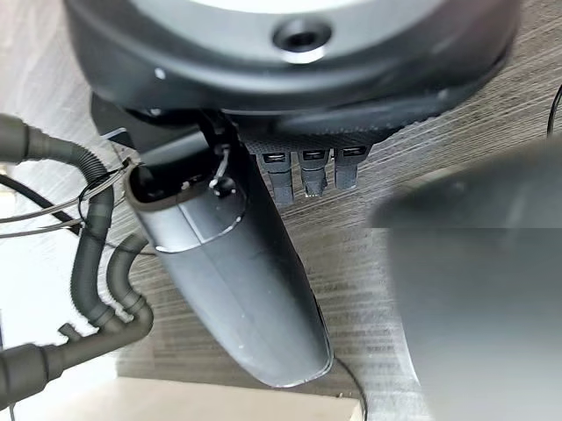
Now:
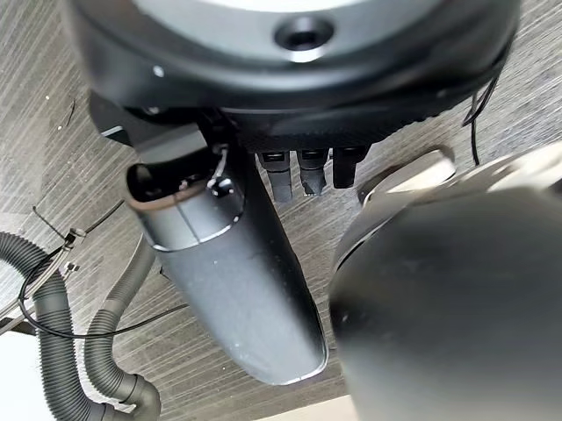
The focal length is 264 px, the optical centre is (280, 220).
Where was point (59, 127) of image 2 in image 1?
hidden
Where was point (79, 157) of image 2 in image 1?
hidden
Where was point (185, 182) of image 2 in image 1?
on the gripper
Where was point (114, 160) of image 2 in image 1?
hidden
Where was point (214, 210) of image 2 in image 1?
moved
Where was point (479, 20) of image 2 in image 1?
on the gripper
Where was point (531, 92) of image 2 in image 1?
out of view
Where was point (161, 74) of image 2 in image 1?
on the gripper
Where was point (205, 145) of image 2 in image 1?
on the gripper
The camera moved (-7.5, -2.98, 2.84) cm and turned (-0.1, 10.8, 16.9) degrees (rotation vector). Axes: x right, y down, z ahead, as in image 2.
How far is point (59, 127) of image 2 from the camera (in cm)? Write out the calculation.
Match in image 1: hidden, so can't triangulate
Estimated depth ≈ 96.3 cm
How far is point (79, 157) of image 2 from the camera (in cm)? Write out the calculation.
Match in image 1: hidden, so can't triangulate
Estimated depth ≈ 94.9 cm
